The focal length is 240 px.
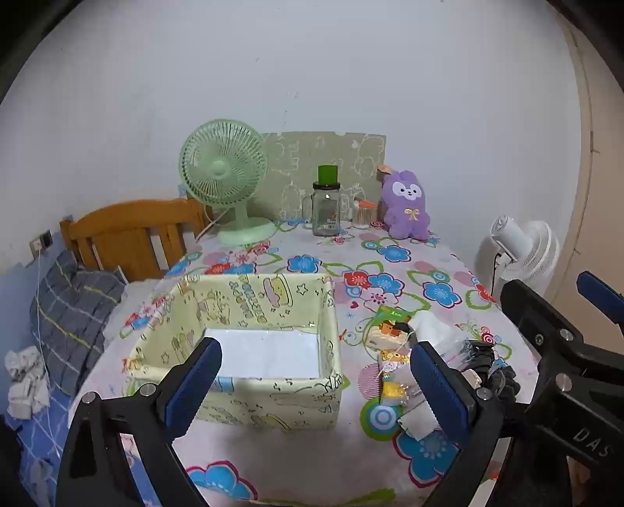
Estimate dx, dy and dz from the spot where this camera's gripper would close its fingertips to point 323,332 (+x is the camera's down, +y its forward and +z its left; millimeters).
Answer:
(27, 111, -10)

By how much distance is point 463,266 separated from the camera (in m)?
0.50

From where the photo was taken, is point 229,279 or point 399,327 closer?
point 229,279

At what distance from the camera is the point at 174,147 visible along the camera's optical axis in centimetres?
62.1

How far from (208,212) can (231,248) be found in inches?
9.25

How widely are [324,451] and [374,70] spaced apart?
85.9cm

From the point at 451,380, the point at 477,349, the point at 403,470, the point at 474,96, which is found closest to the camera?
the point at 451,380

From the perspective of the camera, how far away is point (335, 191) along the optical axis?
0.59 m

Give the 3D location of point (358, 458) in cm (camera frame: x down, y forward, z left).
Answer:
(18.1, 18.0, -4.3)

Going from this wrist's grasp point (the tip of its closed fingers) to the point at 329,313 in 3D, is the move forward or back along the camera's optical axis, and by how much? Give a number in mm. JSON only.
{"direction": "forward", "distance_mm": 98}

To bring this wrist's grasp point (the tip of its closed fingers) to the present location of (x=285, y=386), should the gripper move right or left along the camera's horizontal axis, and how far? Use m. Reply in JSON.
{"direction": "left", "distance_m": 0.021}

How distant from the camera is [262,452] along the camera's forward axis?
0.19 m

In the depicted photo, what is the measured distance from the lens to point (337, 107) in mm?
580

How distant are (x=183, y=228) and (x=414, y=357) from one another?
866 millimetres

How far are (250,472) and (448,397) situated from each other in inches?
8.20

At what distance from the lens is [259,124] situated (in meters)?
0.61

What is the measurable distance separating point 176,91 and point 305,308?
2.645 ft

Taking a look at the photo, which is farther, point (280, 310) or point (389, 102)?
point (389, 102)

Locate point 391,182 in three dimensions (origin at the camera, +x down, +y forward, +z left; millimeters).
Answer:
(-262, 637, -223)

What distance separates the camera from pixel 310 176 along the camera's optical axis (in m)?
0.69

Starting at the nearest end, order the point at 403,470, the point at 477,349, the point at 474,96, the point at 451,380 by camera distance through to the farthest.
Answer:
the point at 451,380
the point at 403,470
the point at 477,349
the point at 474,96

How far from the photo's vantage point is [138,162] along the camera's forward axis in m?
0.63

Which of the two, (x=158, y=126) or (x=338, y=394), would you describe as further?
(x=158, y=126)

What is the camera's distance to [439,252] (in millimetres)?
560

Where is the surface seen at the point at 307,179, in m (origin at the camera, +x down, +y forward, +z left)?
(-0.286, 0.698, 0.020)

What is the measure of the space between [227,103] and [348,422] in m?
0.82

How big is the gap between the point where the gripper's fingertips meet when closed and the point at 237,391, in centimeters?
9.0
